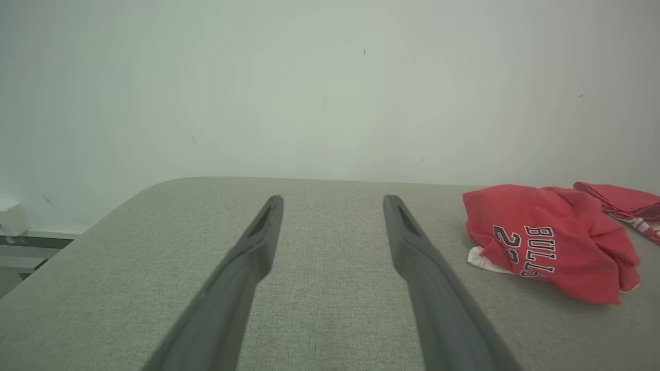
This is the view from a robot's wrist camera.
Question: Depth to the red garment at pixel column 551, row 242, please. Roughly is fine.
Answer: 24 cm

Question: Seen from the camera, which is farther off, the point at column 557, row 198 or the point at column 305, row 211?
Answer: the point at column 305, row 211

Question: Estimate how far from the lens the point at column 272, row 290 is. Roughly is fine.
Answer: 25 cm

